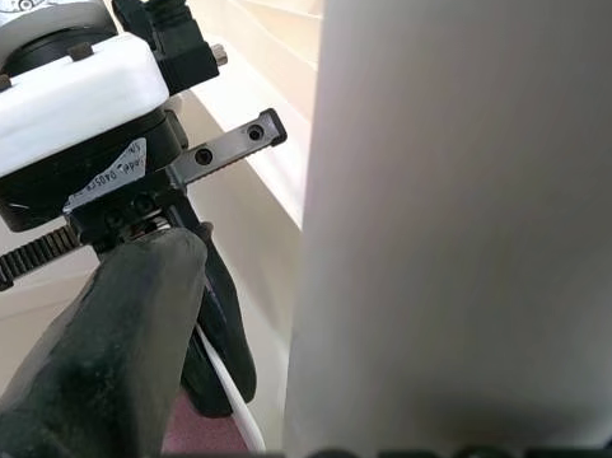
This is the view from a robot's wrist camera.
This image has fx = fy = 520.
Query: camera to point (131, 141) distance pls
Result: 14.6 centimetres from the camera.
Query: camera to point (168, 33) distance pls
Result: 15.9 centimetres from the camera.
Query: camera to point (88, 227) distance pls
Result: 15.0 centimetres from the camera.
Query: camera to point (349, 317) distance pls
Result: 8.5 centimetres from the camera.
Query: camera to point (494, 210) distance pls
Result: 5.8 centimetres from the camera.
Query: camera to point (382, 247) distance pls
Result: 7.4 centimetres from the camera.
